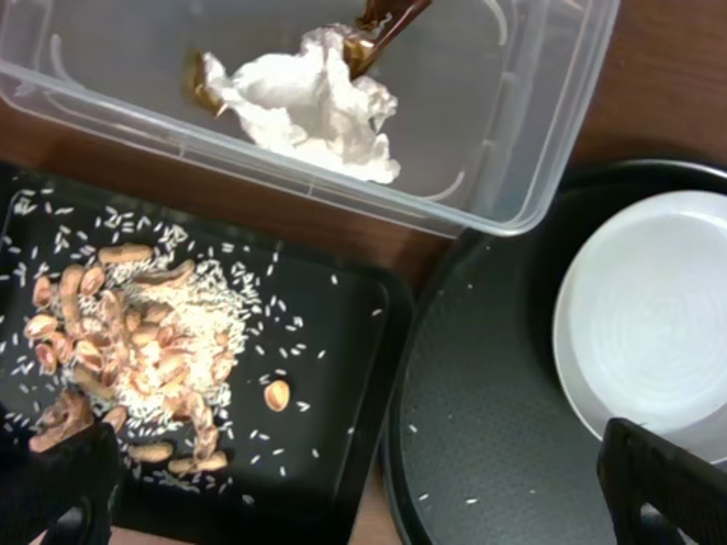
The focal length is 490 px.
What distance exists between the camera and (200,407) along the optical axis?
31.8 centimetres

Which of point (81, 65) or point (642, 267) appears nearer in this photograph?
point (81, 65)

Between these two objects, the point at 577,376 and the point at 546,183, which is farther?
the point at 577,376

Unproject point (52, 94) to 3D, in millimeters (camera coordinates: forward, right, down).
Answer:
(308, -196, -112)

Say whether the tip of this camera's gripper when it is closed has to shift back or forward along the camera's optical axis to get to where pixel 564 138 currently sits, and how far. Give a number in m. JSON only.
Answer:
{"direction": "forward", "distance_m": 0.139}

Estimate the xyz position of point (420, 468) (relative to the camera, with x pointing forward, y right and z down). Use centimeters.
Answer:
(33.6, 3.9, 13.4)

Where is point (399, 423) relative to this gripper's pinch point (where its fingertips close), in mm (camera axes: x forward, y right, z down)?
(235, 25, 67)

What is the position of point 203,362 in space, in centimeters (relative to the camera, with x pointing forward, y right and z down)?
(31.8, -10.3, 5.8)

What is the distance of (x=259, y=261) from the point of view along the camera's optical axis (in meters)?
0.323

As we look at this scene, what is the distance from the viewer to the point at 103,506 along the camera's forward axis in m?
0.089

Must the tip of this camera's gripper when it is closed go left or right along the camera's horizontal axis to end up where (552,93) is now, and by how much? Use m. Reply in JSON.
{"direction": "right", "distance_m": 0.101}

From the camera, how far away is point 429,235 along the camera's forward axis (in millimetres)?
335

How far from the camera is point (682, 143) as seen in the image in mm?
348

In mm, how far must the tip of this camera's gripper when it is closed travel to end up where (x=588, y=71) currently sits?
218

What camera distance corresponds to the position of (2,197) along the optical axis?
302 millimetres

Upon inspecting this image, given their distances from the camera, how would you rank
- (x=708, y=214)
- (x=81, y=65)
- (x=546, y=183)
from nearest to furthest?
(x=546, y=183)
(x=81, y=65)
(x=708, y=214)

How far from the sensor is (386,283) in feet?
1.055

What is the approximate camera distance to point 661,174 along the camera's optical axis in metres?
0.335

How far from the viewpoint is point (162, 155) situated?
1.045 ft

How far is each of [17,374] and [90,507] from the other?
0.946 feet

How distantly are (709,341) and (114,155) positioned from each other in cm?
42.9

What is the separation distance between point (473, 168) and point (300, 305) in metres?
0.148

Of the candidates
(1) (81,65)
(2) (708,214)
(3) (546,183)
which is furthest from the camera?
(2) (708,214)

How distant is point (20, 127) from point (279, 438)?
261mm

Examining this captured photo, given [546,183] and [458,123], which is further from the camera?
[458,123]

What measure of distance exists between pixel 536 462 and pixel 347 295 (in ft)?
0.583

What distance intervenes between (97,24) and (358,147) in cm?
19.9
